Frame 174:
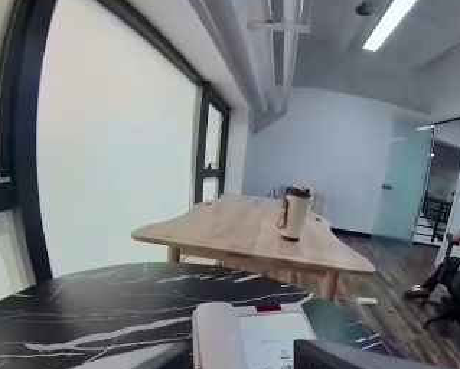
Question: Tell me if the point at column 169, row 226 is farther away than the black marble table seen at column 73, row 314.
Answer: Yes.

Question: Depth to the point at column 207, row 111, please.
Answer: That's 2.16m.

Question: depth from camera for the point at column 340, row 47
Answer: Somewhere near 3.25m.

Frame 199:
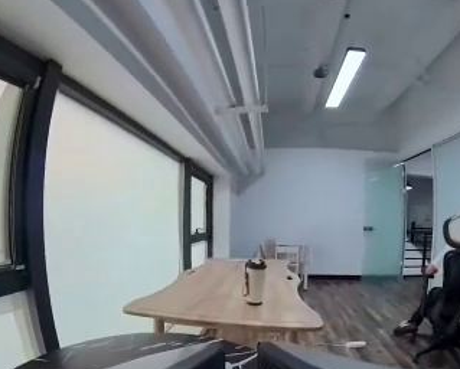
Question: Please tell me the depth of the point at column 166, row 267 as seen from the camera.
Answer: The camera is 1.85m from the point at column 166, row 267.

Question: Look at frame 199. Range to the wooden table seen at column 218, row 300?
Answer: 0.86m from the camera.

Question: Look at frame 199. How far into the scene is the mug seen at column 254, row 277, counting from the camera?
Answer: Approximately 0.81m.

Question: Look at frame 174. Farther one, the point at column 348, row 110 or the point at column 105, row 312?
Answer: The point at column 348, row 110 is farther.

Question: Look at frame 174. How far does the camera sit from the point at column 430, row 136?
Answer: That's 3.06m.

